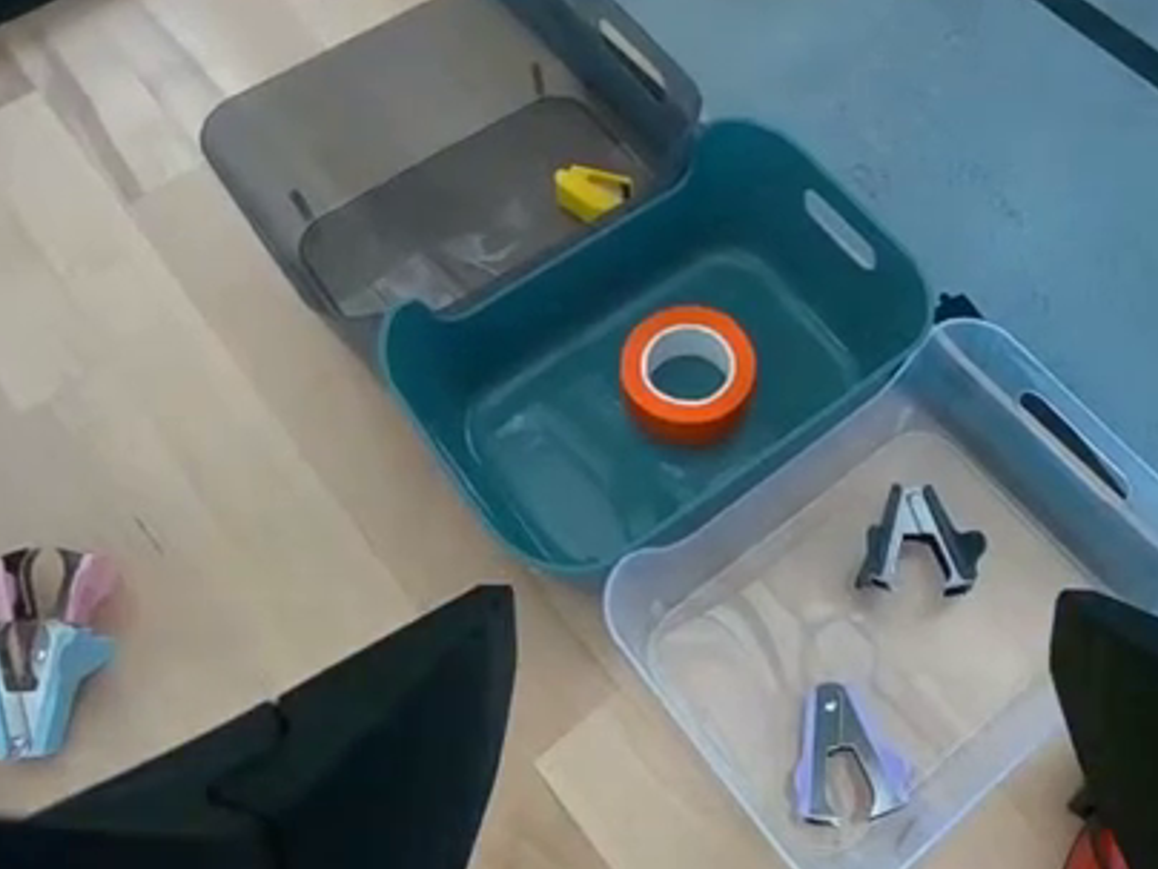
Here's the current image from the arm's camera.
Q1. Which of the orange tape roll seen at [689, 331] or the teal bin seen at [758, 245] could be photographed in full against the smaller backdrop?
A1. The orange tape roll.

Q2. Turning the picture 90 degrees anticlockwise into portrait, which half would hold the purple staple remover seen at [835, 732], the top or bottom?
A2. Top.

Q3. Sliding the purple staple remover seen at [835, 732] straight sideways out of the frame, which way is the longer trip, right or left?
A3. Left.

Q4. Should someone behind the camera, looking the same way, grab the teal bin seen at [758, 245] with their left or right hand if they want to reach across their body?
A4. Left.

